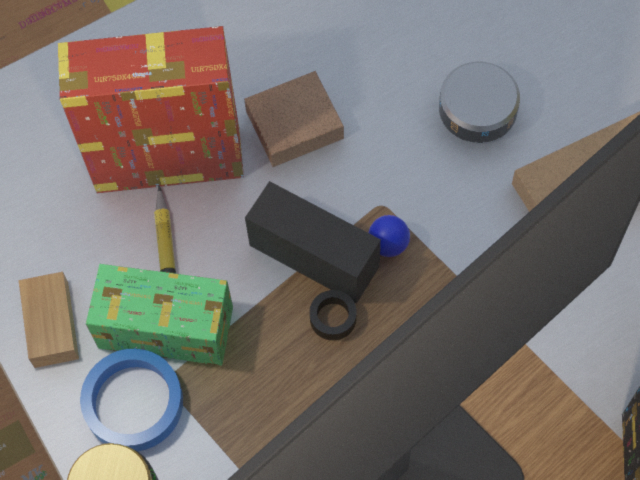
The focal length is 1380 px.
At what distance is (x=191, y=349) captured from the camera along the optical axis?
4.421ft

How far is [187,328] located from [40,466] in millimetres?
984

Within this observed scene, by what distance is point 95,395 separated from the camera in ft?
4.472

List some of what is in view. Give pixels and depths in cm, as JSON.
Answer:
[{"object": "box", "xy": [294, 118], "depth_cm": 145.9}]

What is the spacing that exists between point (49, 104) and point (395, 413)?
65.2cm

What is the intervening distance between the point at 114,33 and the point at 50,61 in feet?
0.255

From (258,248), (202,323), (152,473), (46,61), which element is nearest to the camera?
(152,473)

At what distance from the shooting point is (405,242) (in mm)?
1398

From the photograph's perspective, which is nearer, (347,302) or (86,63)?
(86,63)

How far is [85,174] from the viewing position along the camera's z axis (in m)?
1.472

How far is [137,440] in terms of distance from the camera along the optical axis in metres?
1.327

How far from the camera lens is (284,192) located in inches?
54.28

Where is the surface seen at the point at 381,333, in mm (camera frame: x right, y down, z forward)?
(62, 95, 1391)

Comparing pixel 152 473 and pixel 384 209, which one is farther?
pixel 384 209

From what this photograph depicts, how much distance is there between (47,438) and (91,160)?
11.06 inches

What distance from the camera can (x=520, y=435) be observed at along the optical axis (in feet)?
4.414

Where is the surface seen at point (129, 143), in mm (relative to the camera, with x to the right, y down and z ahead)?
(-189, -96, 1369)

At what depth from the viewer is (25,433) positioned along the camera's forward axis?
2.229 metres
